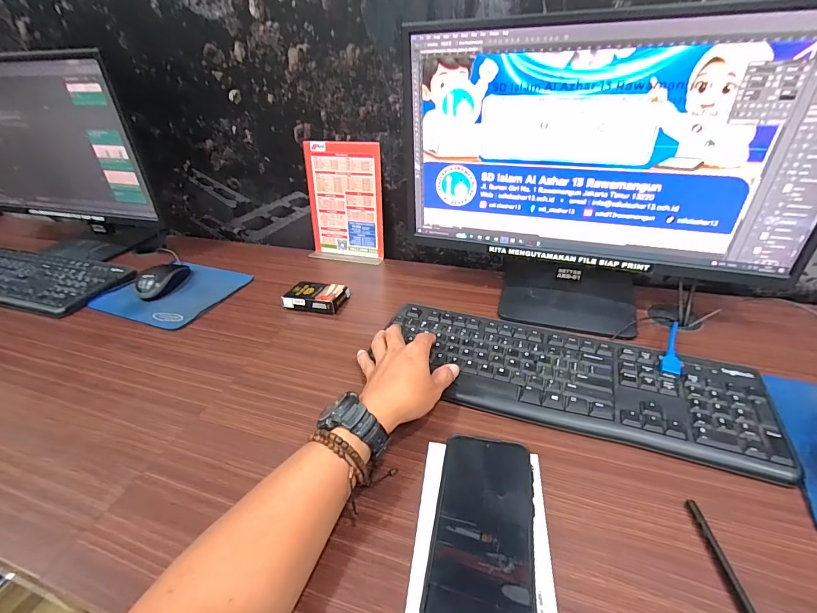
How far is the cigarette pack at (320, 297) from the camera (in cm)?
62.7
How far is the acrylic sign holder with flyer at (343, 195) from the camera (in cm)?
72.7
